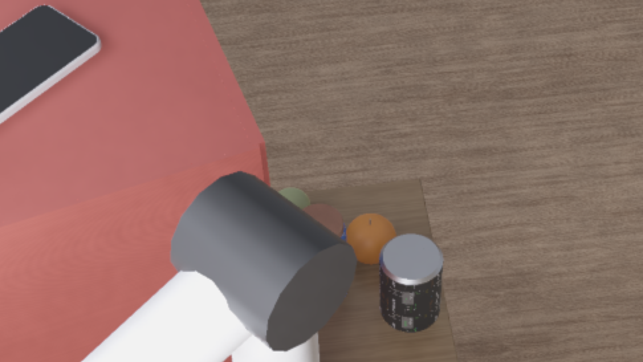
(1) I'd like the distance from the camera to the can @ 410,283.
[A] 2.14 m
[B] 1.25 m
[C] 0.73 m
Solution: [B] 1.25 m
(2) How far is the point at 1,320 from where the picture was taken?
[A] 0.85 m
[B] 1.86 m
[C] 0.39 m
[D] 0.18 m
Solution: [A] 0.85 m
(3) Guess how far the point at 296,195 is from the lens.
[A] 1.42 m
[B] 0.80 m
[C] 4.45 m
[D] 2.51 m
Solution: [A] 1.42 m
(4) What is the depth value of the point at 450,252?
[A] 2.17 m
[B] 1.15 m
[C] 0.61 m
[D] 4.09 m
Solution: [A] 2.17 m
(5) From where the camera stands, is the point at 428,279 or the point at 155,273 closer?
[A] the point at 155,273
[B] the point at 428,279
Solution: [A] the point at 155,273
